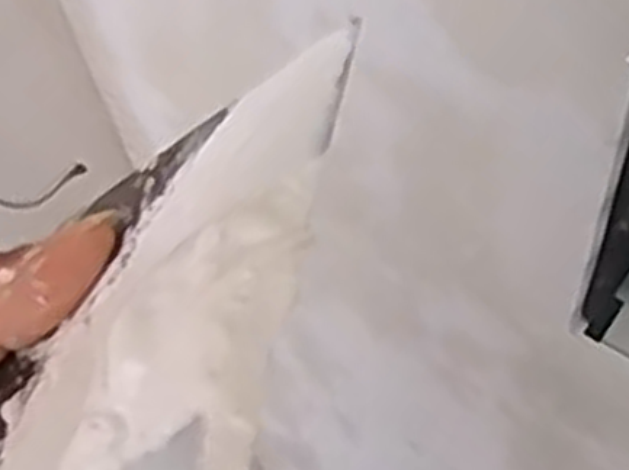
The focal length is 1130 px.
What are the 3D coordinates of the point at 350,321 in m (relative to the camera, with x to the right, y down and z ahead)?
(0.044, 0.101, 1.335)

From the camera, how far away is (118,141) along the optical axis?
1.23 meters

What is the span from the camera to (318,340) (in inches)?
56.96

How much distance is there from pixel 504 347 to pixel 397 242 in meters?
0.15

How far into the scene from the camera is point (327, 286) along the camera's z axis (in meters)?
1.25

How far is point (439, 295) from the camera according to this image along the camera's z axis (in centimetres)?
114.7

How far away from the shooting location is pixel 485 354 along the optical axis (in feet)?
3.74

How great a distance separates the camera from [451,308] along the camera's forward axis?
1.15 m

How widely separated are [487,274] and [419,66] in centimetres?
27.8

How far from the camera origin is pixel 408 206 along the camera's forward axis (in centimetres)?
100.0

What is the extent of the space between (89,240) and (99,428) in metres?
0.06

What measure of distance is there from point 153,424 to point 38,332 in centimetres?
6.3

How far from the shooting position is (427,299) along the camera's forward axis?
1.17 metres

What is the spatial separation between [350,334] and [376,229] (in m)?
0.34

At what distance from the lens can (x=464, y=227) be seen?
38.33 inches

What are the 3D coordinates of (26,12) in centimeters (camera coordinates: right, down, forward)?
(-25.9, -20.3, 105.6)

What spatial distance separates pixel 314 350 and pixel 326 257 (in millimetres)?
368

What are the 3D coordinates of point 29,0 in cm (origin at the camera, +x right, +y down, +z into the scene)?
(-25.5, -21.2, 104.9)
